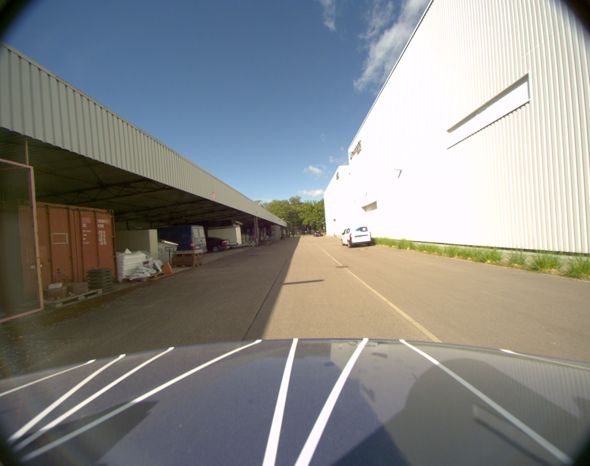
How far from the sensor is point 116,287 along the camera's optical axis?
725cm

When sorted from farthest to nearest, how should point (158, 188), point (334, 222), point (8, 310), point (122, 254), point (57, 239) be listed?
point (334, 222) > point (158, 188) > point (122, 254) > point (57, 239) > point (8, 310)

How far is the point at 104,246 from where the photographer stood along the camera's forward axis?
698 cm

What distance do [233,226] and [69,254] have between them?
18.0m

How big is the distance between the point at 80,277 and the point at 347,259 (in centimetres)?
1119

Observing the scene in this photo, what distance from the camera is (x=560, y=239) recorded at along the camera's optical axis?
6.82m

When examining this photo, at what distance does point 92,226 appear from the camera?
21.6ft

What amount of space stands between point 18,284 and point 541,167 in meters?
15.6

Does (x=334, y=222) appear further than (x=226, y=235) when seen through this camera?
Yes

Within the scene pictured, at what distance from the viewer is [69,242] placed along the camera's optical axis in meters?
5.91

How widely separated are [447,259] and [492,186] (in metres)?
3.85

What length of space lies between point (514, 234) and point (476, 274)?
3.69m

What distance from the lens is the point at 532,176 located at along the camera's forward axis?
7535 mm

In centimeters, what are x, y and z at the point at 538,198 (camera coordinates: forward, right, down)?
(739, 864, -130)

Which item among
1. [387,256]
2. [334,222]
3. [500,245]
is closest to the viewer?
[500,245]

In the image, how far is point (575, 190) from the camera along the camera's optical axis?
6.39m

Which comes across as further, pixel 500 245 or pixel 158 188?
pixel 158 188

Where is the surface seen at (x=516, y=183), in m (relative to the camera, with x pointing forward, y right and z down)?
(8.11, 8.63, -2.01)

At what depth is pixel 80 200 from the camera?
568 inches

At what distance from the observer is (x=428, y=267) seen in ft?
27.1

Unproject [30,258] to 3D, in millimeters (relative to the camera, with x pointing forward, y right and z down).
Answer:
(4917, -6297, 550)

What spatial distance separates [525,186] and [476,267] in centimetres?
384

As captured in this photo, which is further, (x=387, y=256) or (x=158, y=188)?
(x=158, y=188)
